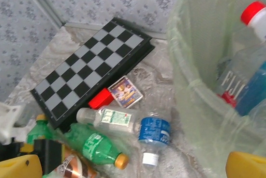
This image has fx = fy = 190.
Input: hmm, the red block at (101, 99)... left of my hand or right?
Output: left
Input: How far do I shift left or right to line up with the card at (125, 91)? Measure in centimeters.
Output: left 1.6
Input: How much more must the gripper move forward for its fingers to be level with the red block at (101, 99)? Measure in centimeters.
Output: 36.4
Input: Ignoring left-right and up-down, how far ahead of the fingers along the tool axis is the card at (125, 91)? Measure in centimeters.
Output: 37.4
